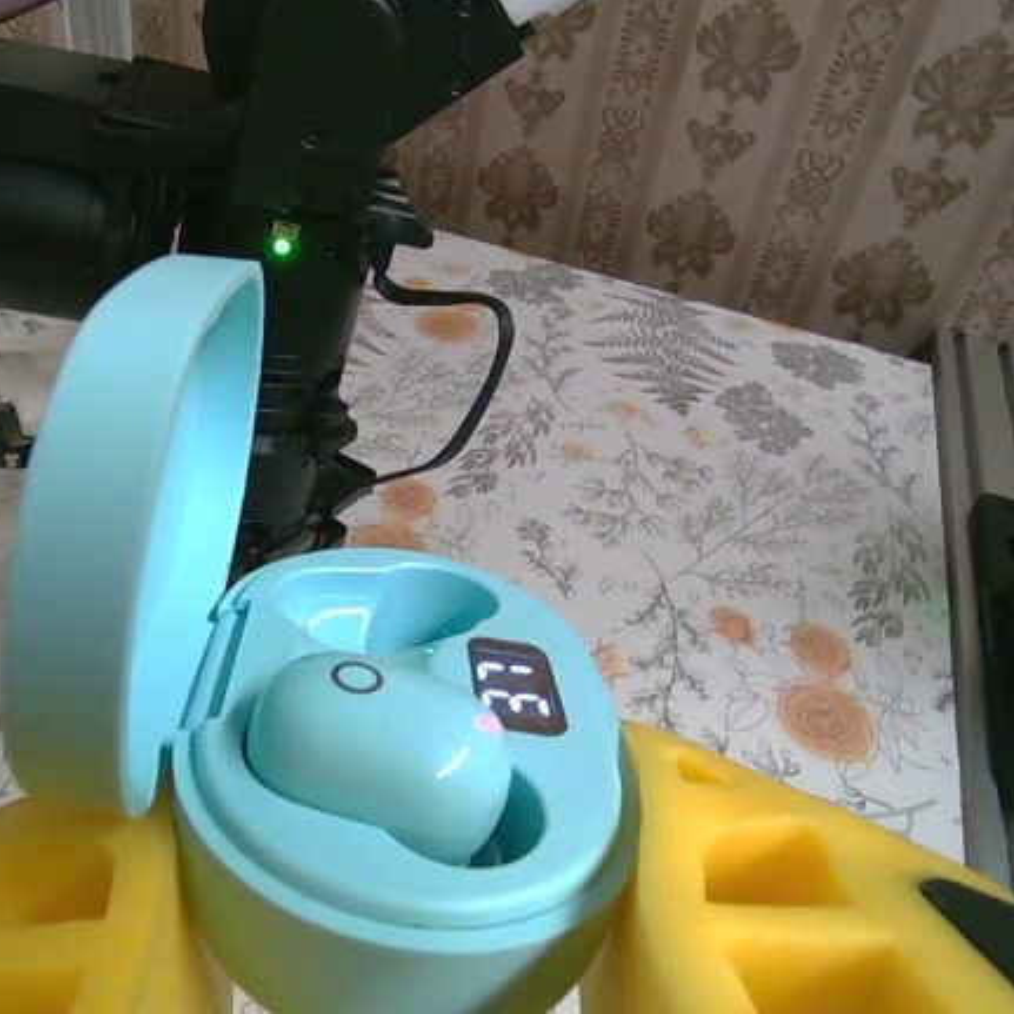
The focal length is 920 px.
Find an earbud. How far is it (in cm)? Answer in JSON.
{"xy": [372, 742], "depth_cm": 6.8}
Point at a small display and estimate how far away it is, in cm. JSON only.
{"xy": [514, 685], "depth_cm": 8.7}
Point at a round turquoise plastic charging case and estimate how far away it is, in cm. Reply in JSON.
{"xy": [128, 509], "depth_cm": 5.3}
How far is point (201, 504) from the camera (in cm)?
9.5
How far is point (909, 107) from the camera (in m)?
0.598
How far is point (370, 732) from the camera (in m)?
0.068
